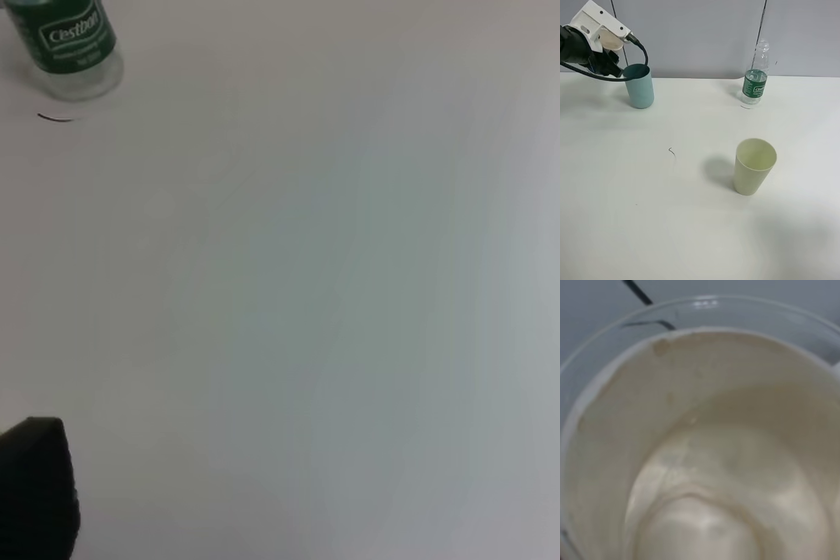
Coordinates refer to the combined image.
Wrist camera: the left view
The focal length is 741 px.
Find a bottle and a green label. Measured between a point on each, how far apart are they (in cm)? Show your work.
Bottle: at (68, 77), depth ≈ 47.6 cm
Green label: at (59, 36), depth ≈ 45.0 cm
Offset across the image ≈ 1.8 cm
Depth offset = 47.6 - 45.0 = 2.6 cm
Distance = √(offset across the image² + depth offset²) = √(1.8² + 2.6²) = 3.2 cm
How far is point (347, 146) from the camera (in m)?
0.471
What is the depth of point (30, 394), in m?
0.357
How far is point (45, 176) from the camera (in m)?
0.443
